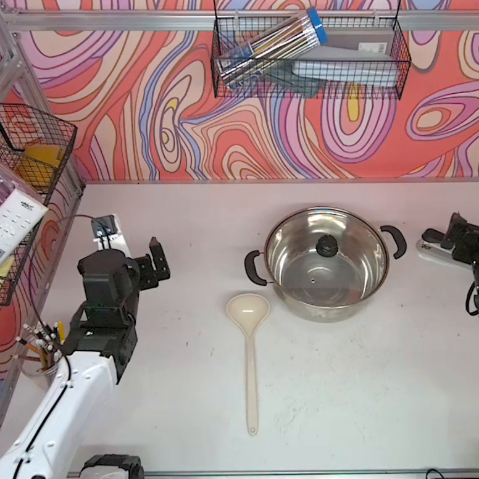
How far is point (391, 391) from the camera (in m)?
0.876
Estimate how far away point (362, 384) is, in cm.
88.8
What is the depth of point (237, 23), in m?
0.897
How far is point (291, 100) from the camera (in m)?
1.083
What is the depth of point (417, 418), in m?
0.838
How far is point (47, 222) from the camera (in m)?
1.121
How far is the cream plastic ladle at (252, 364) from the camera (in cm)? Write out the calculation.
True size ≈ 26.9 cm
Opposite edges: (252, 291), (252, 436)
Size in the image = 436 - 291 = 145 px
Focal length ≈ 450 px
Distance from the camera = focal length × true size / size in the image = 450 × 26.9 / 145 = 83.5 cm
